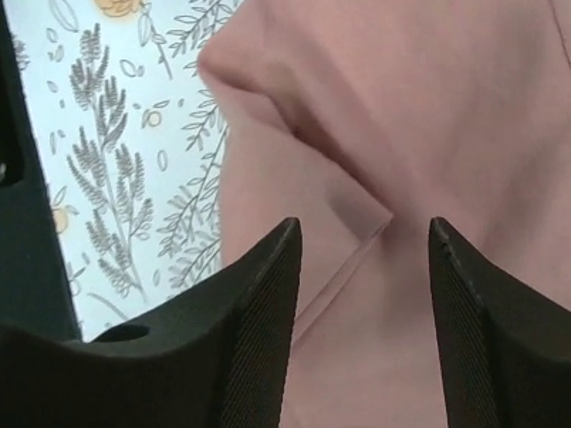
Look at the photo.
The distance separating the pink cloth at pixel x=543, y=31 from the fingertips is 0.08 m.
